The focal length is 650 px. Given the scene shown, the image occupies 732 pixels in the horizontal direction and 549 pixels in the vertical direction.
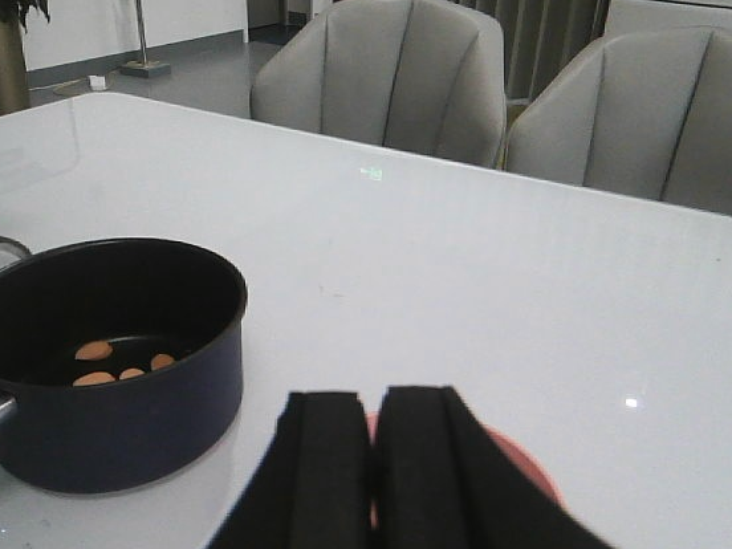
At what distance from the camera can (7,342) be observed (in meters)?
0.427

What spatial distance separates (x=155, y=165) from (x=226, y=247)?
254mm

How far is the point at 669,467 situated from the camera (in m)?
0.426

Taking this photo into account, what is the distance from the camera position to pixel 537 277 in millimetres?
631

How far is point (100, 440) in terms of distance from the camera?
0.356m

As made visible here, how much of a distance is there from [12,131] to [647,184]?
976mm

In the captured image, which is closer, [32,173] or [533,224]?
[533,224]

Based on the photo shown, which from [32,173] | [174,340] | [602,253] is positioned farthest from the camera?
[32,173]

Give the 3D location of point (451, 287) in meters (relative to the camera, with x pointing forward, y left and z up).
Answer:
(0.609, -0.080, -0.012)

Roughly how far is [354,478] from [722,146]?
1.085 meters

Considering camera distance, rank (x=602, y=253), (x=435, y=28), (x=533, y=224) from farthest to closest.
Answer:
(x=435, y=28) > (x=533, y=224) > (x=602, y=253)

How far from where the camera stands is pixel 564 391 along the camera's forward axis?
0.486m

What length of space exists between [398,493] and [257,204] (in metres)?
0.681

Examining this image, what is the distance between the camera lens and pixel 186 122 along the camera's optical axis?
1.000 meters

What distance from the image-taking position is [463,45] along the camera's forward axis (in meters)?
1.131

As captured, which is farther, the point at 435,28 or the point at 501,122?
the point at 435,28

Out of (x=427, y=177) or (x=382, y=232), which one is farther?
(x=427, y=177)

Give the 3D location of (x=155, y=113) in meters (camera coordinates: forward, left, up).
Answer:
(1.034, 0.335, 0.257)

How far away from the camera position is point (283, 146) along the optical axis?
928 mm

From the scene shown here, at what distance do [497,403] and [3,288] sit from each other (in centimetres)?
34.1

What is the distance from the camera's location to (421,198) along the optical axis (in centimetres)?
78.8

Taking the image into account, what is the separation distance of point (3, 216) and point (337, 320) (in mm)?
399

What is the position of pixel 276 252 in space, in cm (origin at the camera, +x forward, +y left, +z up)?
(65.1, 9.0, 2.2)
